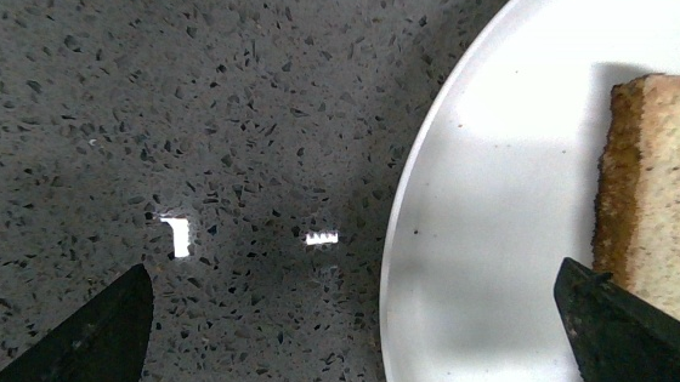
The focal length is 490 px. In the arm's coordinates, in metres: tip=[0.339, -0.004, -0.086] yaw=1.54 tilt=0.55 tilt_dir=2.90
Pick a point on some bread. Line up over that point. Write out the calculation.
Bread: pixel (641, 243)
Going straight down, the gripper lands at: (331, 262)
Gap right in the image ≈ 0.075 m
Gap up in the image ≈ 0.007 m
Image right, in the arm's axes = (cos(yaw), sin(yaw)) = (cos(1.54), sin(1.54)) = (0.031, 1.000)
Image up, in the arm's axes = (-sin(yaw), cos(yaw)) = (-1.000, 0.031)
Move = gap right · image right + gap up · image up = 0.075 · (0.031, 1.000) + 0.007 · (-1.000, 0.031) = (-0.005, 0.075) m
Goal = tip + move = (0.339, -0.004) + (-0.005, 0.075) = (0.334, 0.071) m
Length of the move = √((-0.005)² + 0.075²) = 0.075 m
Lined up to begin with (within 0.02 m)? 0.075 ≥ 0.02, so no
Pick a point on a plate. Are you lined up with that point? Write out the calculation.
Plate: pixel (496, 195)
Going straight down, the gripper lands at: (331, 262)
Gap right in the image ≈ 0.042 m
Gap up in the image ≈ 0.018 m
Image right, in the arm's axes = (cos(yaw), sin(yaw)) = (cos(1.54), sin(1.54)) = (0.031, 1.000)
Image up, in the arm's axes = (-sin(yaw), cos(yaw)) = (-1.000, 0.031)
Move = gap right · image right + gap up · image up = 0.042 · (0.031, 1.000) + 0.018 · (-1.000, 0.031) = (-0.017, 0.043) m
Goal = tip + move = (0.339, -0.004) + (-0.017, 0.043) = (0.322, 0.039) m
Length of the move = √((-0.017)² + 0.043²) = 0.046 m
Lined up (within 0.02 m)? 0.046 ≥ 0.02, so no
